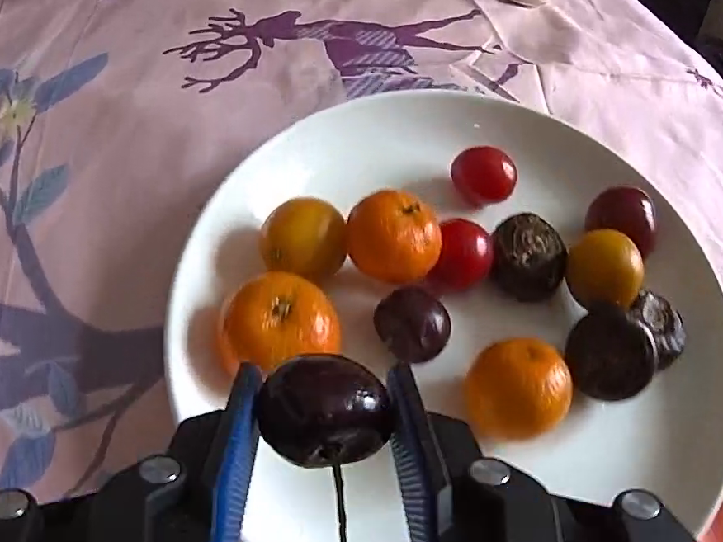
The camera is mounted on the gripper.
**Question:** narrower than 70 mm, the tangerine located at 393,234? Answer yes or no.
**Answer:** yes

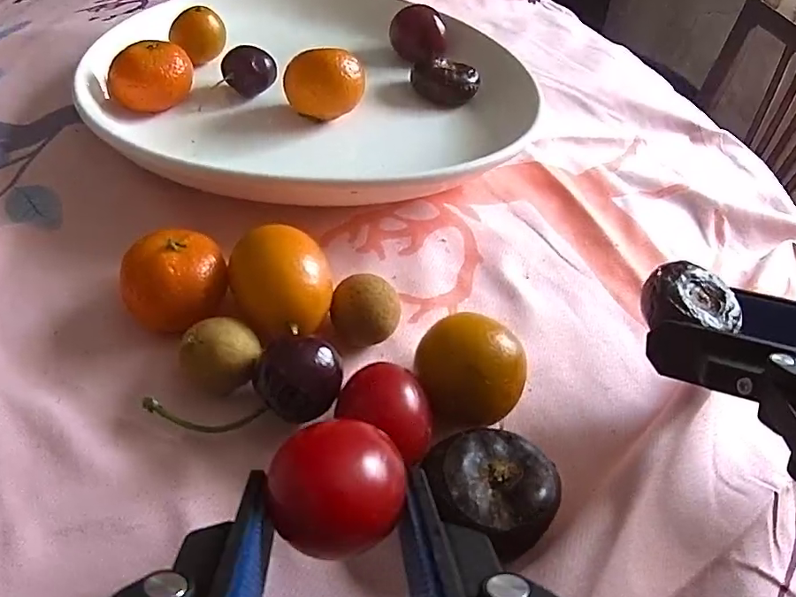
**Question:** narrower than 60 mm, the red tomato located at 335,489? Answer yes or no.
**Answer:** yes

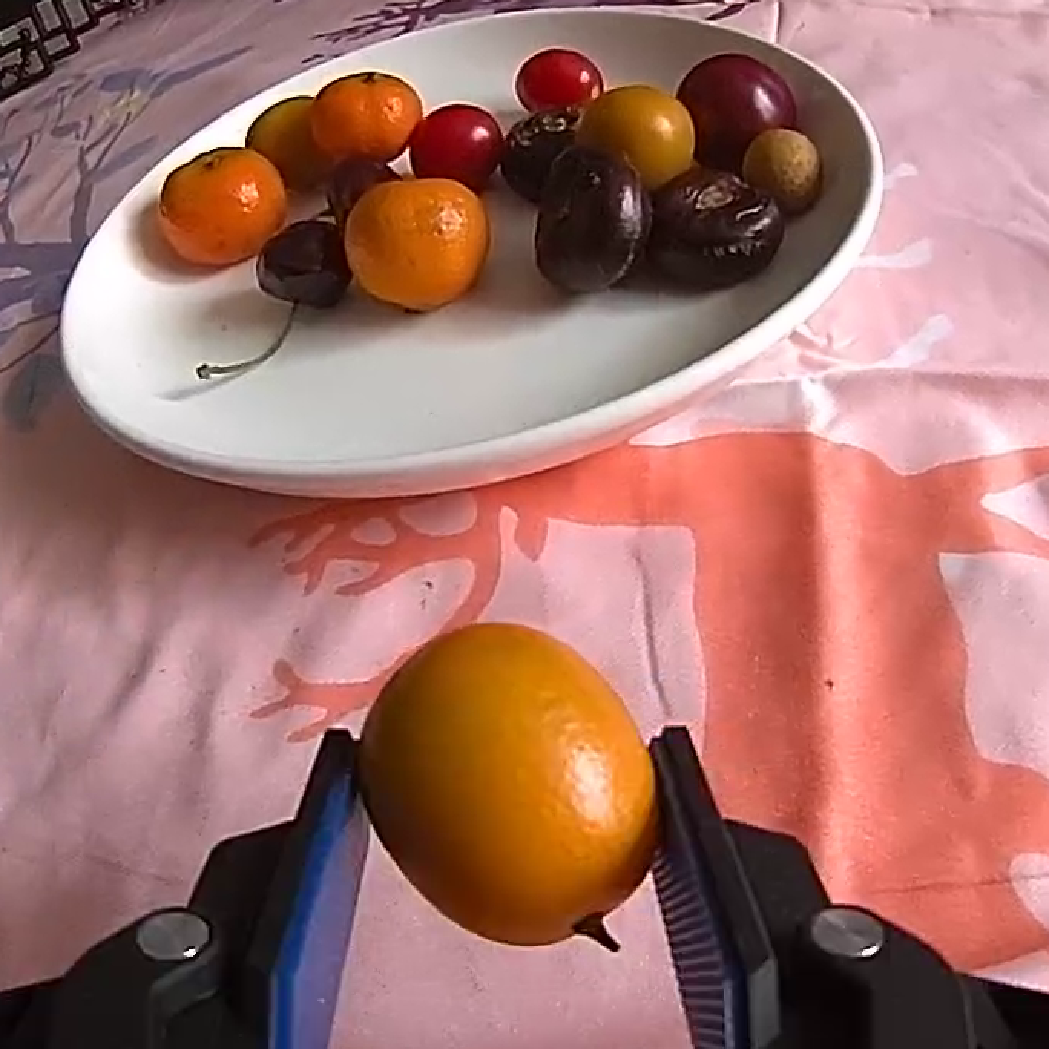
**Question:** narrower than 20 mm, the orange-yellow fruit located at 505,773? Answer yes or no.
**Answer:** no

